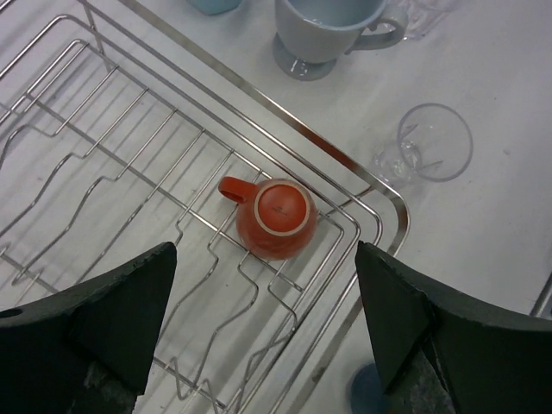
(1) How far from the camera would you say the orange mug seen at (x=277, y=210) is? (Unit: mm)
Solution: Depth: 228 millimeters.
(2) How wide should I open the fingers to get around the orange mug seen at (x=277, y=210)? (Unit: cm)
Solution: Somewhere near 5.9 centimeters.
